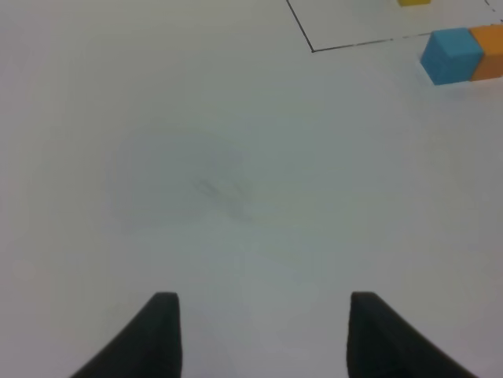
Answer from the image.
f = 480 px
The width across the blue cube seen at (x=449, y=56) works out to 61 millimeters.
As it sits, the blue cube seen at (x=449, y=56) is 36 millimeters tall.
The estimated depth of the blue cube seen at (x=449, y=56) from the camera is 480 millimeters.
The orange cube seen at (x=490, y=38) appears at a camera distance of 494 millimeters.
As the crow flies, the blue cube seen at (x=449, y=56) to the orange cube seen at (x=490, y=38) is 53 millimeters.
